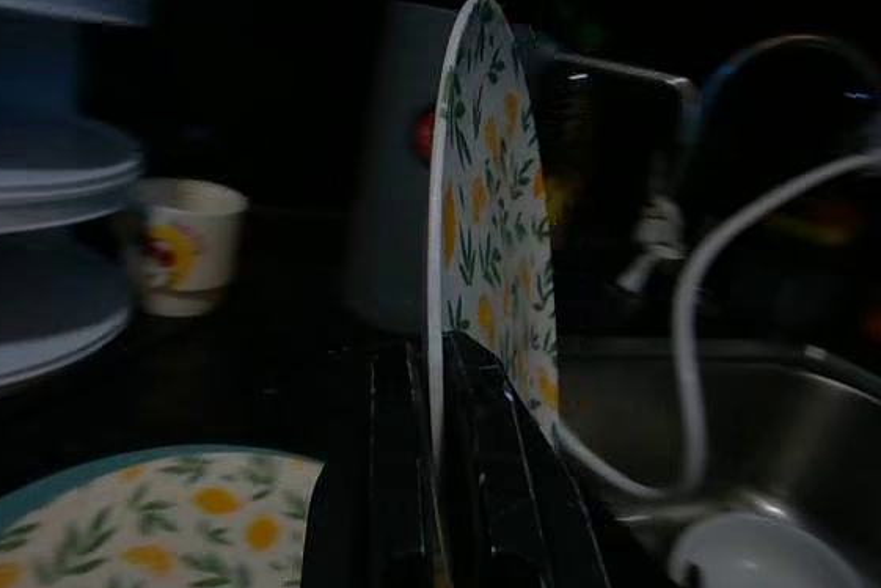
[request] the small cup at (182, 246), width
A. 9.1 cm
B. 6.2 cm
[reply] B. 6.2 cm
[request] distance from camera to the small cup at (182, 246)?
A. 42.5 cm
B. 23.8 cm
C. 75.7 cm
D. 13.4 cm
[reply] A. 42.5 cm
